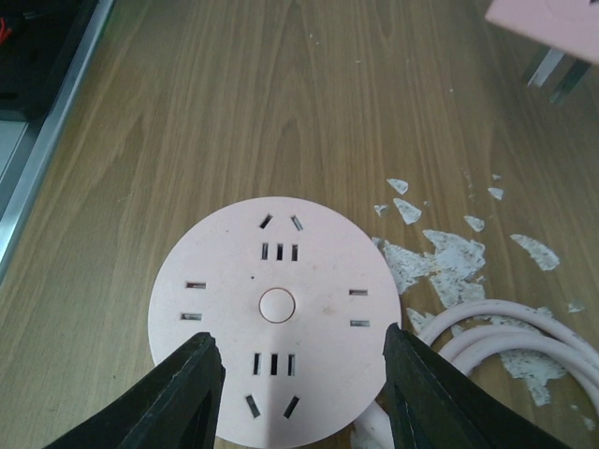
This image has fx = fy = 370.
The surface at (x=416, y=150) is it farther from camera than the round pink socket near (x=278, y=318)?
Yes.
how far the round pink socket near (x=278, y=318) from the surface at (x=353, y=79)
17.7 centimeters.
What's the z-distance of the surface at (x=224, y=221) from the camera?
15.9 centimeters.
The surface at (x=421, y=426) — depth?
7.9 centimeters.
What depth would a depth sensor at the camera report for the surface at (x=353, y=79)?
24.8 centimeters.
